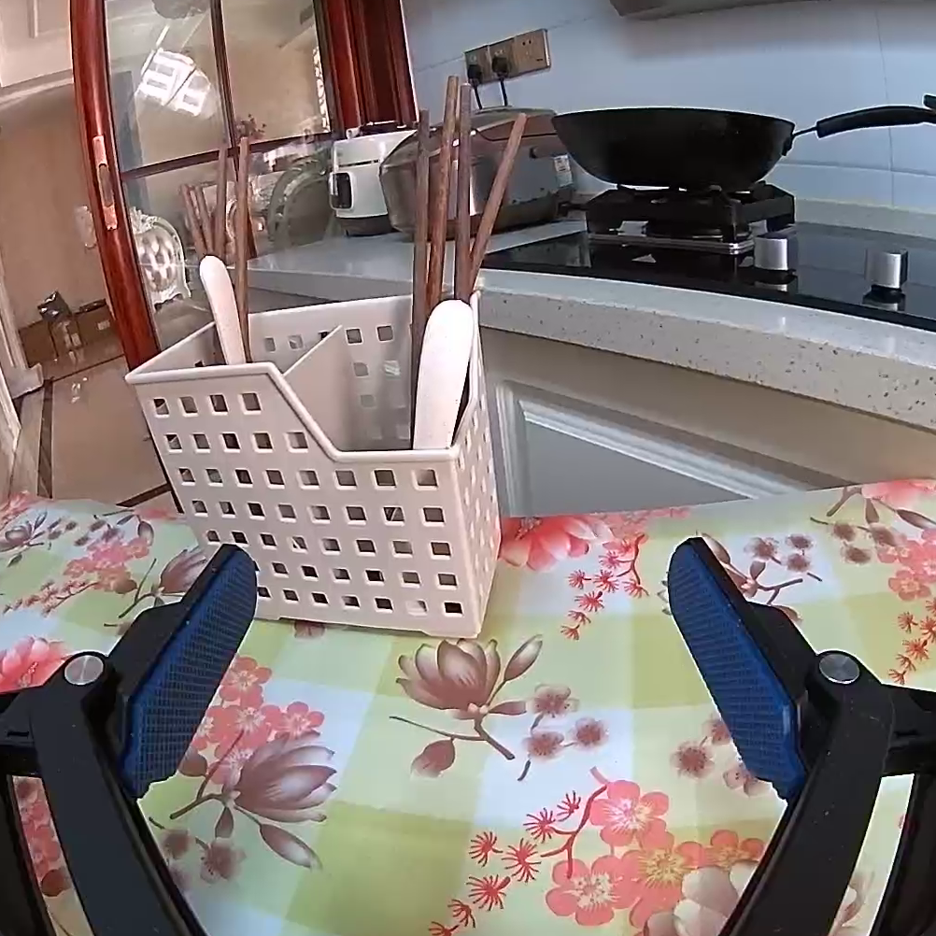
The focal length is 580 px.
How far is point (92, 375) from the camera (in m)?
3.84
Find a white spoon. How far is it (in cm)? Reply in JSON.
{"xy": [452, 324], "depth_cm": 19.7}
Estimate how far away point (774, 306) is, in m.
0.37
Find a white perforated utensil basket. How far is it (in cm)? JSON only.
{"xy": [281, 454], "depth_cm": 22.6}
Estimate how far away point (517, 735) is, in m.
0.20
